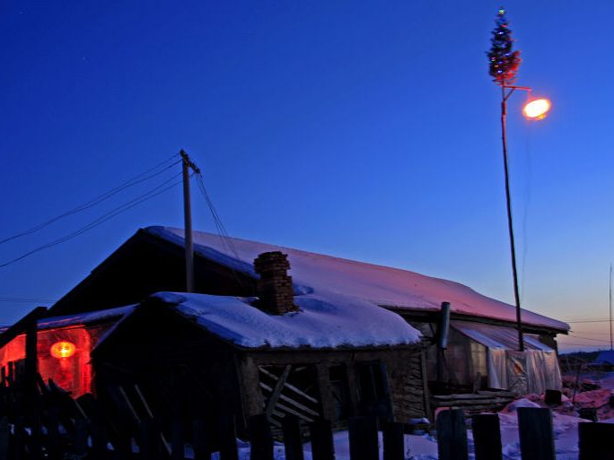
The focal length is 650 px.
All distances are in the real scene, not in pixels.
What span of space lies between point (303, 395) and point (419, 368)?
173 inches

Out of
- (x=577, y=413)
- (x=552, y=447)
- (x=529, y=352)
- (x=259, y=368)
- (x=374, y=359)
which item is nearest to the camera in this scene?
(x=552, y=447)

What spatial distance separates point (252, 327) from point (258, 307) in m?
2.15

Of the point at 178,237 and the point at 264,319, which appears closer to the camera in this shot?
the point at 264,319

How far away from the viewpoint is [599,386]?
89.7 ft

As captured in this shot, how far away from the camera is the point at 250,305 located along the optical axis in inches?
556

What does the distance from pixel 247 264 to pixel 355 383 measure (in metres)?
5.34

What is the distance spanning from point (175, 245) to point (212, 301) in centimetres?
633

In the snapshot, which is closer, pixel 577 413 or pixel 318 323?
pixel 318 323

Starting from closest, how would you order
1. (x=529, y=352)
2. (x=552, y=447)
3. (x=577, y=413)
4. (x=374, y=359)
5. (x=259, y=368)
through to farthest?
(x=552, y=447), (x=259, y=368), (x=374, y=359), (x=577, y=413), (x=529, y=352)

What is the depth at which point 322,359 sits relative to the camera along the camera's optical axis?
41.7 feet

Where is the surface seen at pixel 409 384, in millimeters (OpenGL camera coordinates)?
(2430, -3652, -15268)

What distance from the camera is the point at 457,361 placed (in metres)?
20.3

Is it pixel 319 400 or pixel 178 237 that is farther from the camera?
pixel 178 237

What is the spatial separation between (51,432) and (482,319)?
20379mm

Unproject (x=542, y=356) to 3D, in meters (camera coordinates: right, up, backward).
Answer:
(8.62, -4.63, -23.59)

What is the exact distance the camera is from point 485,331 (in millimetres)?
23308

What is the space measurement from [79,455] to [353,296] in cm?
1276

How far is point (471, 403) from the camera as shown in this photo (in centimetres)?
1796

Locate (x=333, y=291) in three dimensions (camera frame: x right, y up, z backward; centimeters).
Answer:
(71, -166, -1732)

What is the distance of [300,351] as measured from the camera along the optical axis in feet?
40.2

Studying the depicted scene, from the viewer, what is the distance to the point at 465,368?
20.2 meters

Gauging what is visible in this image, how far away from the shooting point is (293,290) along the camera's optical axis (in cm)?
1685
